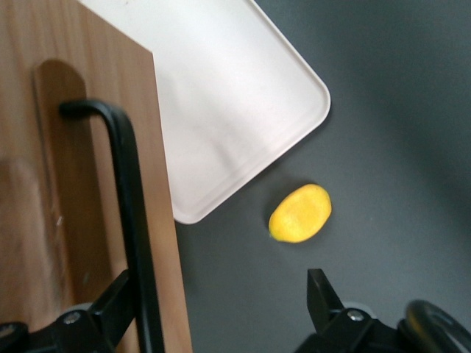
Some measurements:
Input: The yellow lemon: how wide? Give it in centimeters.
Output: Roughly 5.3 cm.
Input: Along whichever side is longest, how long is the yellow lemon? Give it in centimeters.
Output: I'd guess 8.1 cm.
